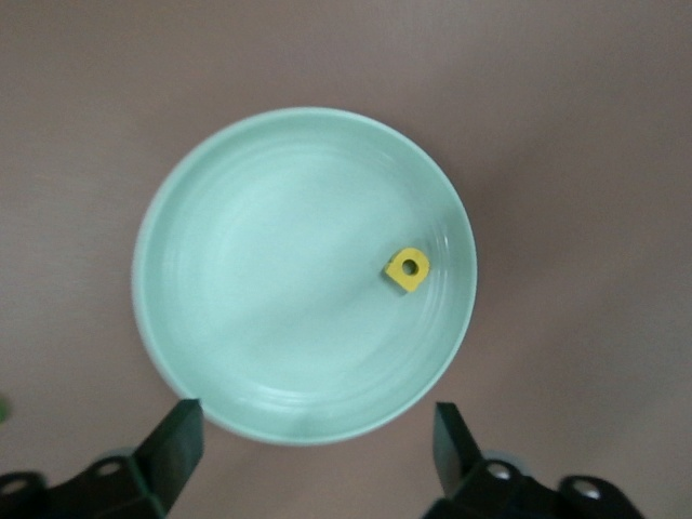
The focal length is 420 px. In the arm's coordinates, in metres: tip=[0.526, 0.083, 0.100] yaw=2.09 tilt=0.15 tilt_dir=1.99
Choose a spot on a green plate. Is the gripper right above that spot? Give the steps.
Green plate: pixel (216, 324)
Going straight down, the gripper lands at: (305, 333)
Offset right in the picture ≈ -0.053 m
Offset up in the picture ≈ 0.010 m
Picture right, in the arm's axes = (cos(yaw), sin(yaw)) = (cos(2.09), sin(2.09)) = (-0.496, 0.868)
Picture up, in the arm's axes = (-sin(yaw), cos(yaw)) = (-0.868, -0.496)
Move = offset right × picture right + offset up × picture up = -0.053 × (-0.496, 0.868) + 0.010 × (-0.868, -0.496) = (0.018, -0.051) m
Target = tip + move = (0.526, 0.083) + (0.018, -0.051) = (0.544, 0.032) m
Distance to move = √(0.018² + (-0.051)²) = 0.054 m
Lined up (within 0.02 m)? 0.054 ≥ 0.02, so no
